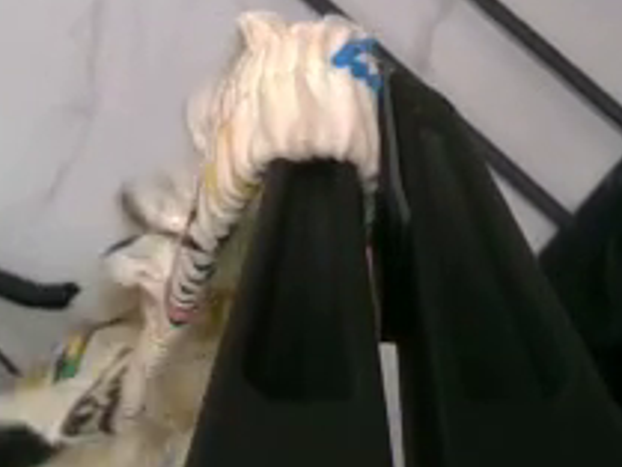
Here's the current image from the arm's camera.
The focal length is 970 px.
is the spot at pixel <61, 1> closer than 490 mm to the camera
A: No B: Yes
A
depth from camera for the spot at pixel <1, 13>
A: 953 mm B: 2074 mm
A
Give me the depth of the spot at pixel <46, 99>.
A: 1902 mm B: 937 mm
B
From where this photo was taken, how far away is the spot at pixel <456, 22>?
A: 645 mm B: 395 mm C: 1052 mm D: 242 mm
C
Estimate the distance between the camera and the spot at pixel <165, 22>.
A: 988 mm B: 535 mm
A
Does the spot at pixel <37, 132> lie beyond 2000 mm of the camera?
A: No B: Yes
A
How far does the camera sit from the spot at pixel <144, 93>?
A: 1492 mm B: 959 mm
B
